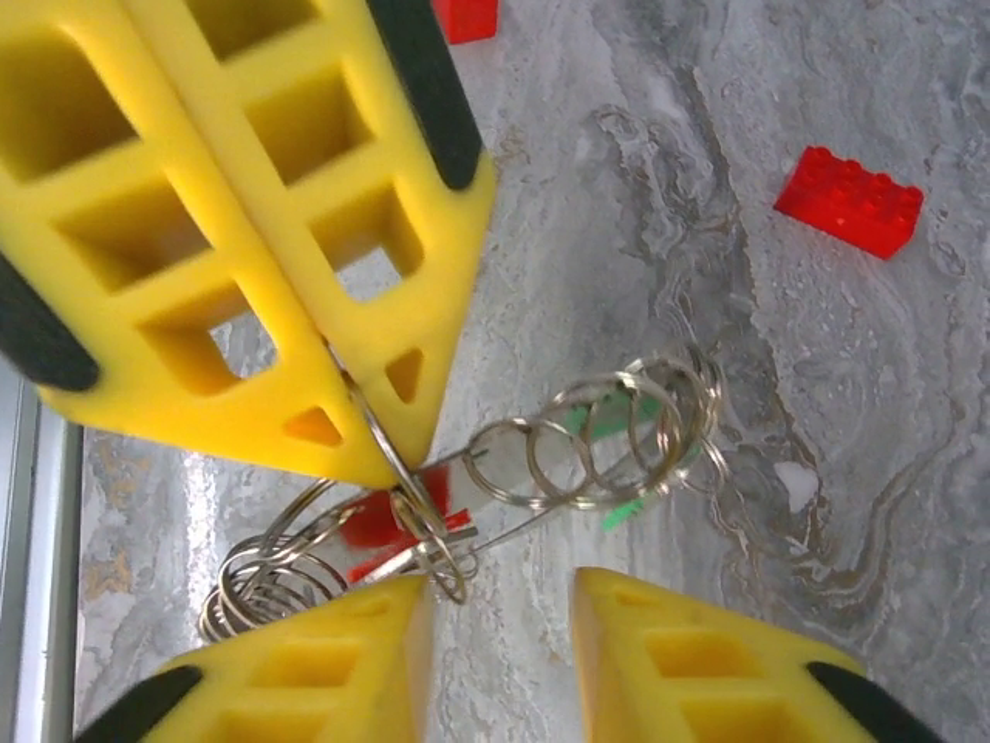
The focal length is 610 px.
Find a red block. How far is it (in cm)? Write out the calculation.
Pixel: (851, 202)
Endpoints: (794, 174), (913, 230)
Apparent span = √((913 - 794)² + (230 - 174)²) = 132 px
Real span ≈ 6.2 cm
Distance = focal length × real span / apparent span = 610 × 6.2 / 132 = 28.7 cm
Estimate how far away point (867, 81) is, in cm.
36.3
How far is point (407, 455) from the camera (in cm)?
7.3
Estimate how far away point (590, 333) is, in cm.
28.2
